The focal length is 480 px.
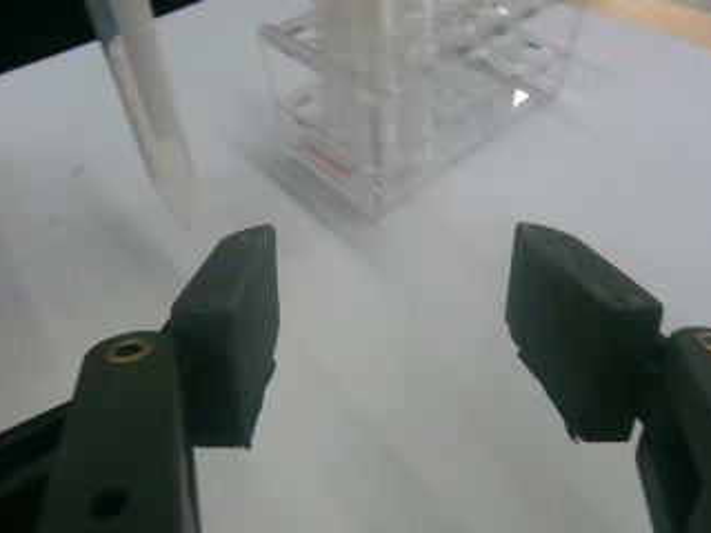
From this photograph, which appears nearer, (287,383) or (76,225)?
(287,383)

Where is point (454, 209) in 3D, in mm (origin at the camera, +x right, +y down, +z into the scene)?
(50, -29, 243)

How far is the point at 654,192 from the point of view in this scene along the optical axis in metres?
0.242

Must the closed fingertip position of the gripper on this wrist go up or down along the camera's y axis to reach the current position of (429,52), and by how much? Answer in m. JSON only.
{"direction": "up", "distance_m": 0.100}

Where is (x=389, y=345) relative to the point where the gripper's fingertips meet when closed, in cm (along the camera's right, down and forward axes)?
(0.4, 2.6, 8.5)

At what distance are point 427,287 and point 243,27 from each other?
0.291 meters

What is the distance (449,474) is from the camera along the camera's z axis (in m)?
0.165

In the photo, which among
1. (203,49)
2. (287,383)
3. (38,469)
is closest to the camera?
(38,469)

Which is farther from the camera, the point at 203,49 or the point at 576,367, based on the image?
the point at 203,49

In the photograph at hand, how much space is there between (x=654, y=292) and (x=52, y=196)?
0.308 meters

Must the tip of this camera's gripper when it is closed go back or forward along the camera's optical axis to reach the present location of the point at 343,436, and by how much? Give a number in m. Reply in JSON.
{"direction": "forward", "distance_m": 0.063}

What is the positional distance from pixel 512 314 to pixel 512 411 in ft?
0.292

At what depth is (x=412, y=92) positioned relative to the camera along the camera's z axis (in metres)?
0.207

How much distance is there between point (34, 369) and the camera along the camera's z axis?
0.660 ft

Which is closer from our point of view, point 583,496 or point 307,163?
point 583,496

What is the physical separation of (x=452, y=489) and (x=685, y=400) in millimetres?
114

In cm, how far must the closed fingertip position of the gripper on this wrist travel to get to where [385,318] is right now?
9.5

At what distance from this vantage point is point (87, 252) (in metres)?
0.241

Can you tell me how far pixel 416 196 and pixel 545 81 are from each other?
128mm

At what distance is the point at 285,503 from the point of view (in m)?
0.163

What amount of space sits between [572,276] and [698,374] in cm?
2.4

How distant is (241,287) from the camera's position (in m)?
0.081

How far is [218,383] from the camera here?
2.99 inches

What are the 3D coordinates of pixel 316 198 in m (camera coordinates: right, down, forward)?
(-0.020, -0.036, 0.255)

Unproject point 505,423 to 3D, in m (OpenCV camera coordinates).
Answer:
(0.055, 0.057, 0.175)

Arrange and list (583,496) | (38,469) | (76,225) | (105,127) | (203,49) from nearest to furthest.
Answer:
(38,469)
(583,496)
(76,225)
(105,127)
(203,49)

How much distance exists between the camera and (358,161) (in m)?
0.220
